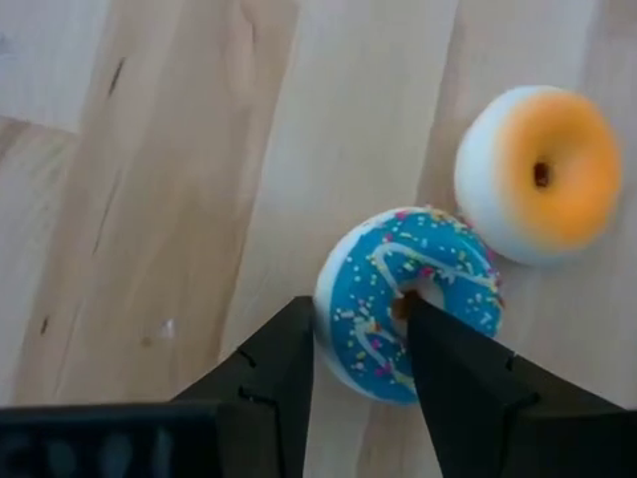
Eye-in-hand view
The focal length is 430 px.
Guess how far the spot at (303, 113) is from the lens. Measure in centimetres. Leave out the unit.
11.2
Would the spot at (84, 39) be more than 5 centimeters from the camera in this shot? True or false?
true
please estimate depth for the spot at (438, 162)
Measure in centimetres. Leave out the unit.
12.2
I'd like the distance from the camera to the spot at (447, 117). Measure in centimetres. Leave out the unit.
12.2
The spot at (368, 392) is how far from the camera (centimetres)? Leave out the unit.
10.4
